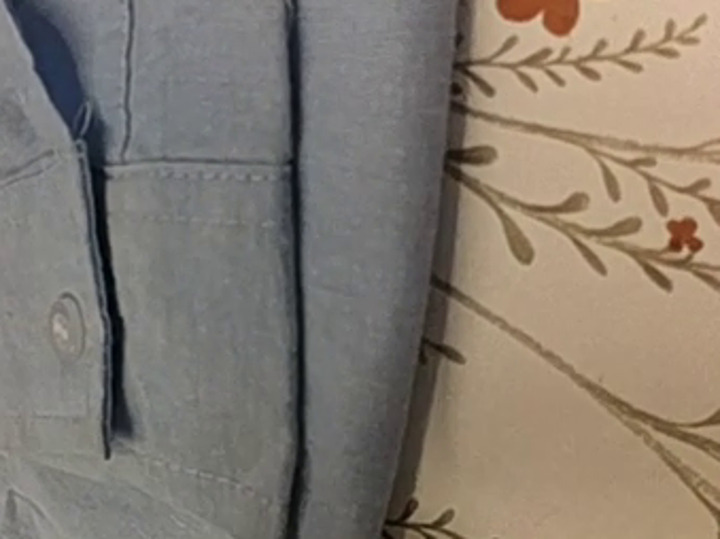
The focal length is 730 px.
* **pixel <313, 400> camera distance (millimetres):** 95
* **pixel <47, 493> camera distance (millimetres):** 147
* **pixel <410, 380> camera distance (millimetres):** 91
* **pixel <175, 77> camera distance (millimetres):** 98
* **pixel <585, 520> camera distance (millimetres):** 83
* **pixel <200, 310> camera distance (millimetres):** 100
